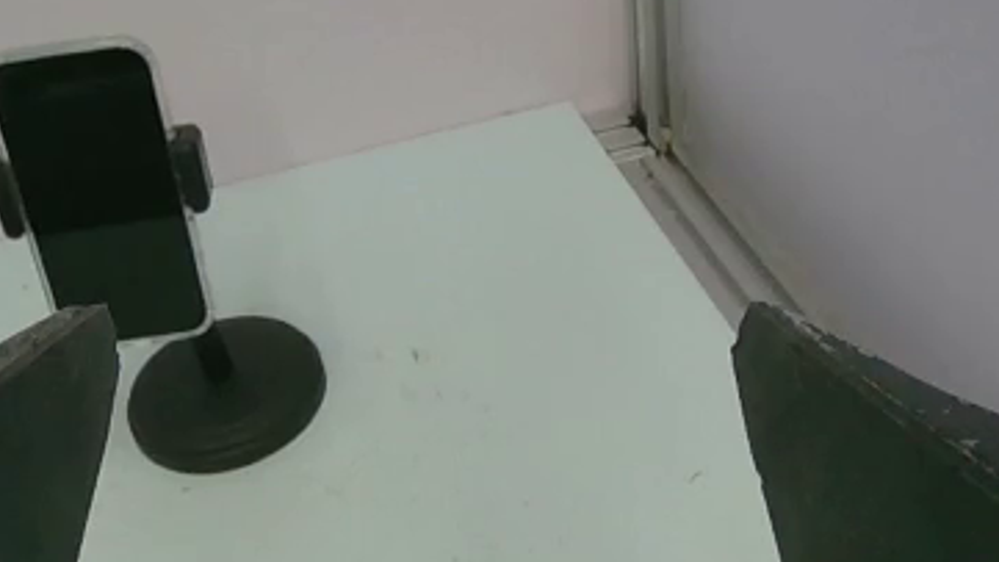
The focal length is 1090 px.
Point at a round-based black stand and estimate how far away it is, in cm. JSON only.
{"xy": [217, 400], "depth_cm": 58.5}
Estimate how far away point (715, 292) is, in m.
0.670
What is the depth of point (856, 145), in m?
0.576
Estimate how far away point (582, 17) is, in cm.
78.4
